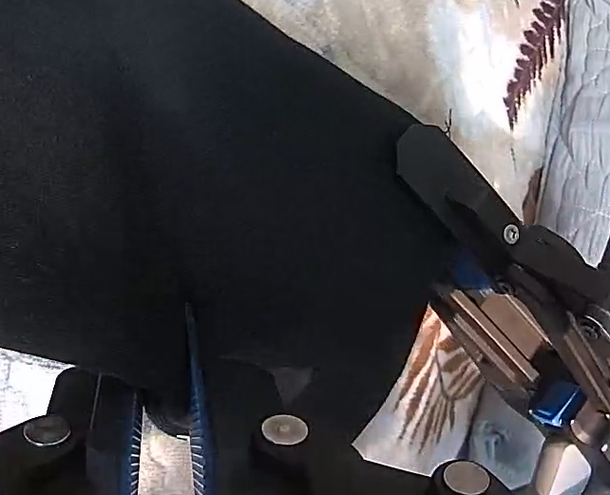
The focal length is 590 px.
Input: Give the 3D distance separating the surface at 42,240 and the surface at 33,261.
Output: roughly 0.6 centimetres
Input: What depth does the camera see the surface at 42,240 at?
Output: roughly 15.0 centimetres
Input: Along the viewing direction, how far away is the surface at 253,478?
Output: roughly 8.0 centimetres
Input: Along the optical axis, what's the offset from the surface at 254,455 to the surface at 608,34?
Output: roughly 37.7 centimetres
